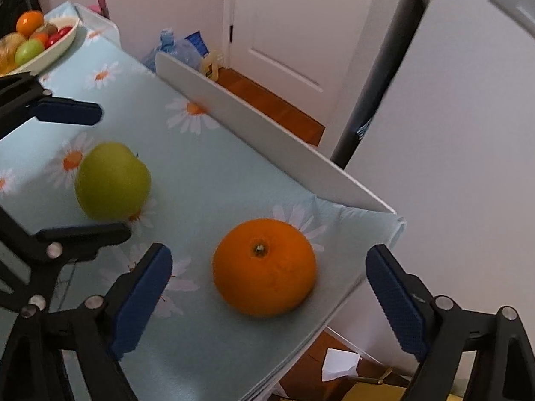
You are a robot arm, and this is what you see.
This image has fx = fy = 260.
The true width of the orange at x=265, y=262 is 5.5 centimeters.
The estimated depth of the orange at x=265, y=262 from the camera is 12.3 centimeters.
